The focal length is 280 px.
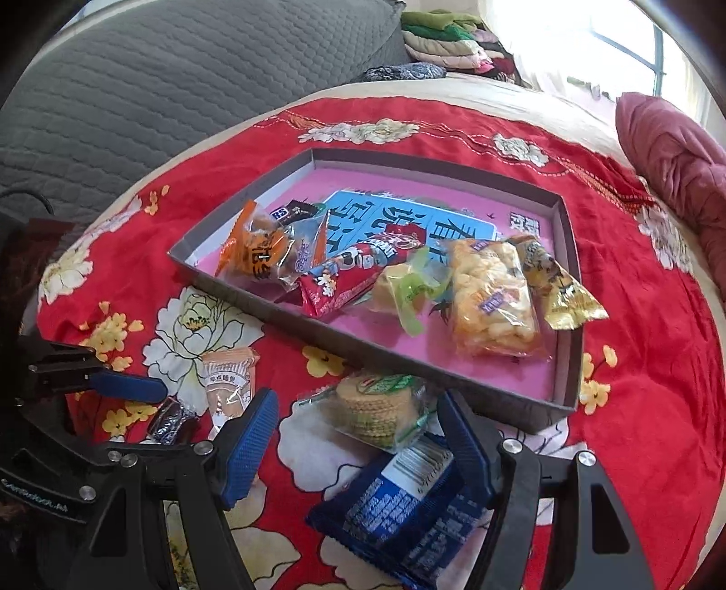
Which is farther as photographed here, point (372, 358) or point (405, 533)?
point (372, 358)

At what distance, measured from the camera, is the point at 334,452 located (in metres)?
0.127

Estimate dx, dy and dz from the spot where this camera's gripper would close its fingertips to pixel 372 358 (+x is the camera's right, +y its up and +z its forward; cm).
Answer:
(0.5, 1.7, 0.6)

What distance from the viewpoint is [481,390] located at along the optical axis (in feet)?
0.368

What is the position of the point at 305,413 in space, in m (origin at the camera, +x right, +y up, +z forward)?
(-0.029, -0.051, 0.140)

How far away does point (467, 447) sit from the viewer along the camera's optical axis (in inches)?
3.11

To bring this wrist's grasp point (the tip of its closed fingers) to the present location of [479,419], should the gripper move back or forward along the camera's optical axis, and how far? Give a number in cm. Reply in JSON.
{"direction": "back", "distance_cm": 4.2}

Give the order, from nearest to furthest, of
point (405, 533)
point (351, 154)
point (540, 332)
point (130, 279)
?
point (405, 533) < point (540, 332) < point (130, 279) < point (351, 154)

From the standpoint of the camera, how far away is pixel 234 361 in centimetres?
14.8

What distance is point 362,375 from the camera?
0.133 m

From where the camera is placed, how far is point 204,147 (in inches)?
18.92

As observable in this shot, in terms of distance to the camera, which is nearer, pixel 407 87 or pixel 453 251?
pixel 453 251

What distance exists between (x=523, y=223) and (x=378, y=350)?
0.205 m

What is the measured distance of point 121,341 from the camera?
169mm

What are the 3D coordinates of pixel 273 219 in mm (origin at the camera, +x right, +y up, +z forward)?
(-64, 72, 190)

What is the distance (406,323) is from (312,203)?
0.634ft

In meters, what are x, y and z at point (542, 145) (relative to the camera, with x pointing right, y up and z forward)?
(0.314, 0.297, 0.333)

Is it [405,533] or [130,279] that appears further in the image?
[130,279]

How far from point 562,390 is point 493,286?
68mm

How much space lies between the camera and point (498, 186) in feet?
0.773

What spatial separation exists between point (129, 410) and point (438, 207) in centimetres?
30.9

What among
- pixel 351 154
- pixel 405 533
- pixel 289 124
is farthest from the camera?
pixel 289 124

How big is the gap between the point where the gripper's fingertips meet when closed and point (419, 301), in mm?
54

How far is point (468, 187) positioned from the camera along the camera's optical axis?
253 millimetres

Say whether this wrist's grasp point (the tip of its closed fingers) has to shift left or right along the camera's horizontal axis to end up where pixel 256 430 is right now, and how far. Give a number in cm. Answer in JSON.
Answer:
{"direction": "left", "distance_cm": 3.9}

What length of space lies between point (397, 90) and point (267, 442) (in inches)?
37.65

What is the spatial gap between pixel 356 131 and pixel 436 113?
181 millimetres
